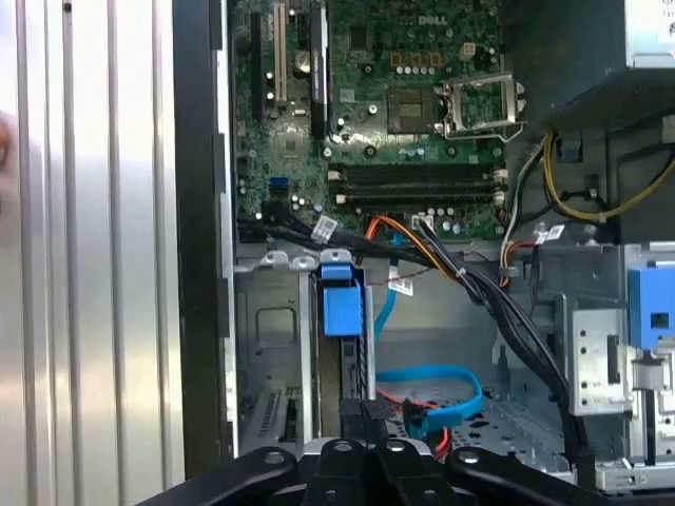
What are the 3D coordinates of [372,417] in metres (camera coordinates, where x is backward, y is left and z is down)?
(-0.148, -0.013, 0.056)

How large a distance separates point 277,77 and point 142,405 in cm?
31.9

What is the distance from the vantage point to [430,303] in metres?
0.400

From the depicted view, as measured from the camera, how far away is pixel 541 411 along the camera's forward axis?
0.337 meters

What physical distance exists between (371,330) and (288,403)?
135mm

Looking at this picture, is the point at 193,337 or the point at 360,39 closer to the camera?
the point at 193,337

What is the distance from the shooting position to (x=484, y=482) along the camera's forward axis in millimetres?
109

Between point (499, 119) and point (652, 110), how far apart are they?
0.113m

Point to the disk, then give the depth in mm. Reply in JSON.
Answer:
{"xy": [343, 305], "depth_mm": 234}

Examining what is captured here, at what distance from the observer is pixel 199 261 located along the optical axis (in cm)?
21.3

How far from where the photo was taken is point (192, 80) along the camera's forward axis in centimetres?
21.3

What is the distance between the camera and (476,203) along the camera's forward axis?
1.256ft

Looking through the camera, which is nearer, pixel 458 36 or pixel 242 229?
pixel 242 229

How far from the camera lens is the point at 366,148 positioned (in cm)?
37.6

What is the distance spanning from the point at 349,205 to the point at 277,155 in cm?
7.7

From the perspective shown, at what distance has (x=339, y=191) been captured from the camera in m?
0.358

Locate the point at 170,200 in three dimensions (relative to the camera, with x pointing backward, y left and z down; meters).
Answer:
(-0.383, 0.152, -0.054)

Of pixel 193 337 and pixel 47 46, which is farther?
pixel 47 46

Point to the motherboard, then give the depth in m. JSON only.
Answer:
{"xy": [421, 105], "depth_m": 0.379}
